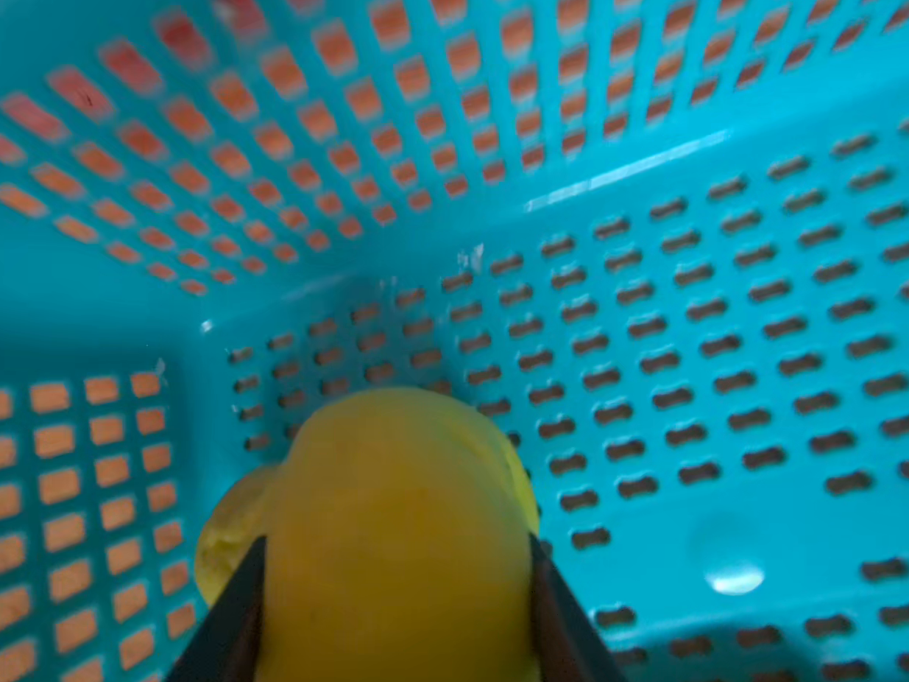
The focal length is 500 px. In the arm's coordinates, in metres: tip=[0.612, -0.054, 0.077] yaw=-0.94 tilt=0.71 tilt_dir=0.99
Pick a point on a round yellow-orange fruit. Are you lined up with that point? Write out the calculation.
Round yellow-orange fruit: at (397, 616)
Spot straight below the gripper: (388, 563)
Error right in the image ≈ 0.008 m
Error up in the image ≈ 0.000 m
Image right, in the arm's axes = (cos(yaw), sin(yaw)) = (cos(-0.94), sin(-0.94)) = (0.590, -0.808)
Image up, in the arm's axes = (-sin(yaw), cos(yaw)) = (0.808, 0.590)
Move = error right × image right + error up × image up = 0.008 × (0.590, -0.808) + 0.000 × (0.808, 0.590) = (0.005, -0.006) m
New position = tip + move = (0.612, -0.054) + (0.005, -0.006) = (0.617, -0.060) m
Length of the move = √(0.005² + (-0.006)²) = 0.008 m
Lined up (within 0.02 m)? 0.008 < 0.02, so yes
